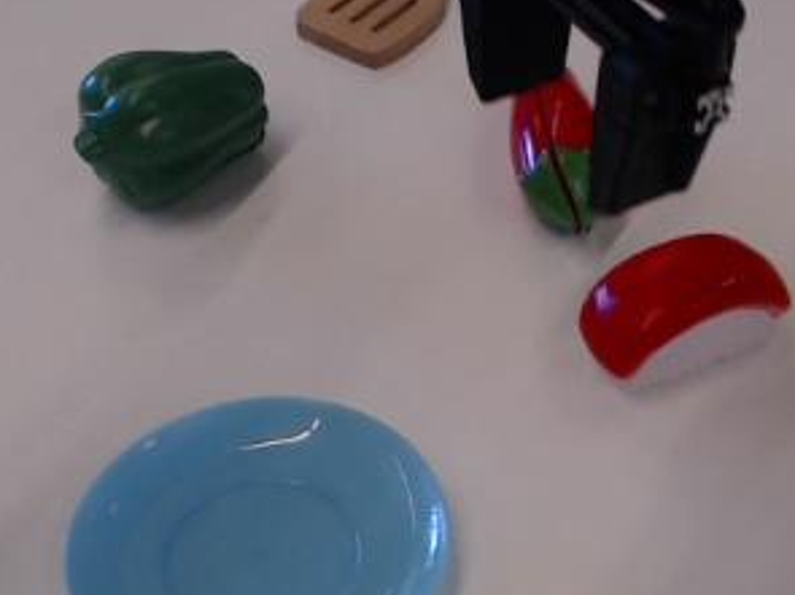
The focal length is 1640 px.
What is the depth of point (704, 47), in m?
0.36
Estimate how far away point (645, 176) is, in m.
0.40
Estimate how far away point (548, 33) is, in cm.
43.5
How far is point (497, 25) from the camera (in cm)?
42.4
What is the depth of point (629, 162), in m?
0.38
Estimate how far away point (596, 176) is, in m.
0.40
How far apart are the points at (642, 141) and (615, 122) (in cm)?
0.8
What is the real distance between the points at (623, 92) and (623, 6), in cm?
2.9
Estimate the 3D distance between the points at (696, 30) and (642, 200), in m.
0.06
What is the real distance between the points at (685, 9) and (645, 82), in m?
0.02
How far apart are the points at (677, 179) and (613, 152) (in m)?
0.03
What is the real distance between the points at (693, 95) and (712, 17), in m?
0.02
